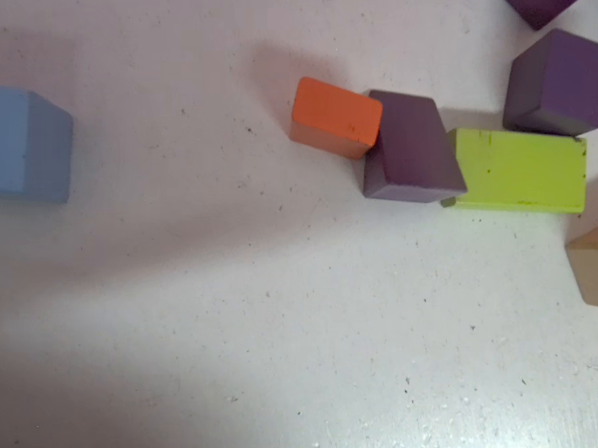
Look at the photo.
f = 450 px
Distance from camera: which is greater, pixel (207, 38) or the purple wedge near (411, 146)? Pixel (207, 38)
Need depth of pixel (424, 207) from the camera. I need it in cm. 18.6 centimeters
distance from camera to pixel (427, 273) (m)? 0.185 meters
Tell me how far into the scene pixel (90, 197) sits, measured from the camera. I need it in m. 0.180 meters
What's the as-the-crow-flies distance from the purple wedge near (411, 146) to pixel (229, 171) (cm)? 7.0 centimeters
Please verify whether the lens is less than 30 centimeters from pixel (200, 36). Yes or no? Yes
